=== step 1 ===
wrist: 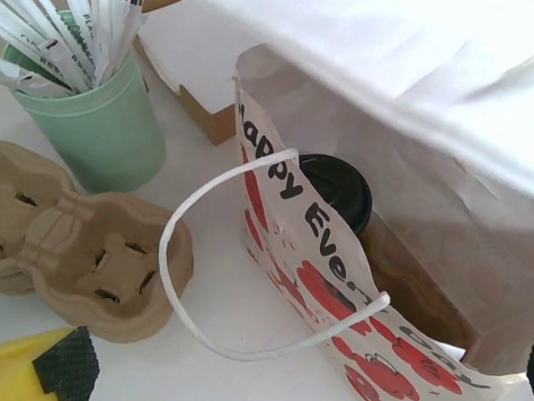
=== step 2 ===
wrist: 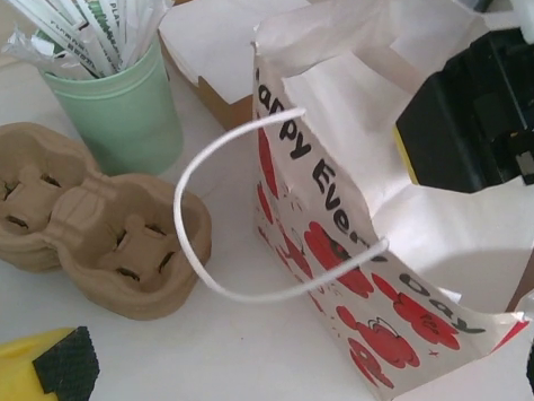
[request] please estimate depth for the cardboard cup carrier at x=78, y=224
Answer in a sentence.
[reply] The z-distance from the camera to the cardboard cup carrier at x=78, y=224 is 36.8 centimeters.
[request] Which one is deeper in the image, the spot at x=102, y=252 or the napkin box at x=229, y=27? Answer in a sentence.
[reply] Ranking the napkin box at x=229, y=27 and the spot at x=102, y=252 by depth, the farther comes out as the napkin box at x=229, y=27.
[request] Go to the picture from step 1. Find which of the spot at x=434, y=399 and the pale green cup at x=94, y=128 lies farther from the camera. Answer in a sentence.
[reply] Ranking the spot at x=434, y=399 and the pale green cup at x=94, y=128 by depth, the farther comes out as the pale green cup at x=94, y=128.
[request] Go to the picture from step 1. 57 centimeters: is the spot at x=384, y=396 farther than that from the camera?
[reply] no
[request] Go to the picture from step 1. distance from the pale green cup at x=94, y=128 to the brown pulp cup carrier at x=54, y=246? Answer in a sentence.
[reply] Measured point to point, the pale green cup at x=94, y=128 and the brown pulp cup carrier at x=54, y=246 are 10.6 centimeters apart.
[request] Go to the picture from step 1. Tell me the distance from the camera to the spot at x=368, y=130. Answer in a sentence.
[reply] The spot at x=368, y=130 appears at a camera distance of 36.0 centimeters.
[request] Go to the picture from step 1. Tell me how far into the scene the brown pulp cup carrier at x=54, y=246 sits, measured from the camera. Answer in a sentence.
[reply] Relative to the camera, the brown pulp cup carrier at x=54, y=246 sits at a depth of 36.0 centimeters.
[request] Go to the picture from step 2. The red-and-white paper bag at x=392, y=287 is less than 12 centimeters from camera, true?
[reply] no
